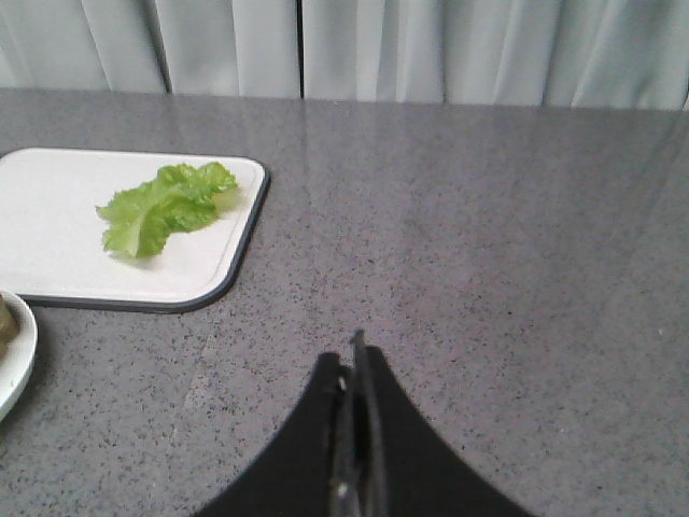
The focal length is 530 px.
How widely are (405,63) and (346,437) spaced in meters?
0.680

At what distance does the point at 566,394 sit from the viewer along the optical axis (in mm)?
371

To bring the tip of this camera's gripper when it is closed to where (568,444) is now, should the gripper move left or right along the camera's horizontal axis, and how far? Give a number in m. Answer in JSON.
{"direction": "right", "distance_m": 0.142}

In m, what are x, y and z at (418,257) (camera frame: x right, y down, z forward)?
(0.070, 0.011, 0.483)

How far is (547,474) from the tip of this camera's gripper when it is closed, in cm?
26.5

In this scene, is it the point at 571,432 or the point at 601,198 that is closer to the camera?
the point at 571,432

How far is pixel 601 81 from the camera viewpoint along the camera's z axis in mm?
710

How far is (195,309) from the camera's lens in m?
0.429

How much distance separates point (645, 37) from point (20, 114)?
813mm

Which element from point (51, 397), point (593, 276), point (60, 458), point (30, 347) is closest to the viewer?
point (60, 458)

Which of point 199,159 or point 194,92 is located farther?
point 194,92

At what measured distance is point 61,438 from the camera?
1.124 ft

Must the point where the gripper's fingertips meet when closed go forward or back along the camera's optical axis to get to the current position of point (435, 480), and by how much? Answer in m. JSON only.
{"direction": "back", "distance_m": 0.049}

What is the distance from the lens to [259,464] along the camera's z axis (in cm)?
7.3

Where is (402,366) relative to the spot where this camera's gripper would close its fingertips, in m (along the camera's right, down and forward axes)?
(0.042, 0.056, 0.272)

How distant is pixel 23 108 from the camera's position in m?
0.721

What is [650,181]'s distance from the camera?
1.923ft

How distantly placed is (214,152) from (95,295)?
0.835 feet

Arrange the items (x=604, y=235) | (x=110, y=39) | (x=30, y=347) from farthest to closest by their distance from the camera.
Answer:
(x=110, y=39) → (x=604, y=235) → (x=30, y=347)

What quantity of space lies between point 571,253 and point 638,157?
227 millimetres

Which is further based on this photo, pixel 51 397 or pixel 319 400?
pixel 51 397

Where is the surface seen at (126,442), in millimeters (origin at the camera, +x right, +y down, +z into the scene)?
(-137, 125, 342)

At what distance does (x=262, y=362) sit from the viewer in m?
0.390

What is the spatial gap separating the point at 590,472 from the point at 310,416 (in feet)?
1.012

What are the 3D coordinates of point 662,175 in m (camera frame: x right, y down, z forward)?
(0.360, -0.079, 0.599)

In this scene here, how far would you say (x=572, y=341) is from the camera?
16.02 inches

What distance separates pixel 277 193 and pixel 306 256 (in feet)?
0.361
